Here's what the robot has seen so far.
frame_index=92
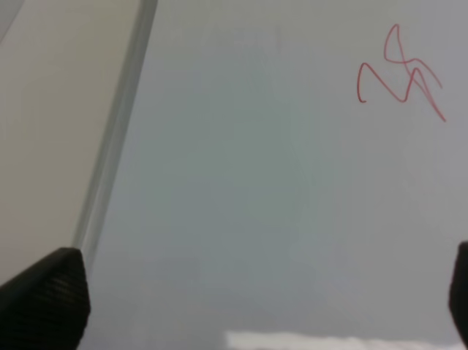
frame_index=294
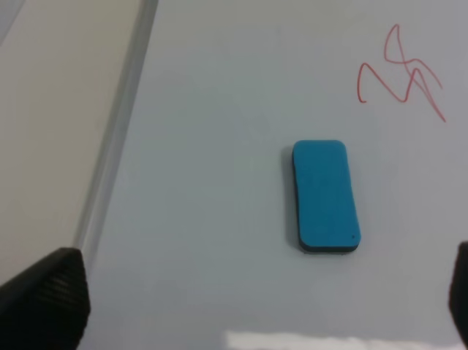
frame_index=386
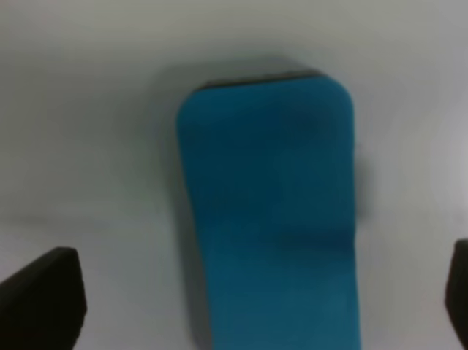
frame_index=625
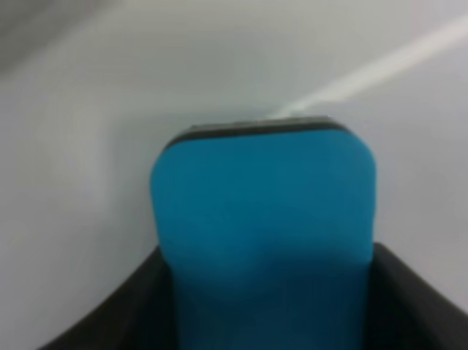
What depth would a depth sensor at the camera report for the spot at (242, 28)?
Roughly 4.8 inches
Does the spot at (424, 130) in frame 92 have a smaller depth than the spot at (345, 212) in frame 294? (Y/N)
N
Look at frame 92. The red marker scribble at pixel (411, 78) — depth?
Roughly 19.2 inches
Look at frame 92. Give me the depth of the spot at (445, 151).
Roughly 17.2 inches
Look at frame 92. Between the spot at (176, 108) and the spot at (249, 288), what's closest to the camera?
The spot at (249, 288)
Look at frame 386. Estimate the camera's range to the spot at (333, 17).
Roughly 5.0 inches
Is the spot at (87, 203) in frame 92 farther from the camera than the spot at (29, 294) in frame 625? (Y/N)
Y
